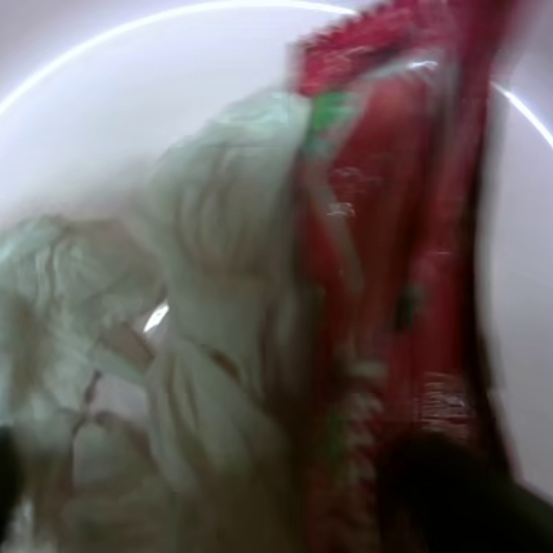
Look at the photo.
The gap between the jaw tips and the plate at (x=17, y=105) is about 8.3 centimeters.
The separation between the fingertips and the red shiny snack wrapper at (x=395, y=68) measures 8.2 centimeters.
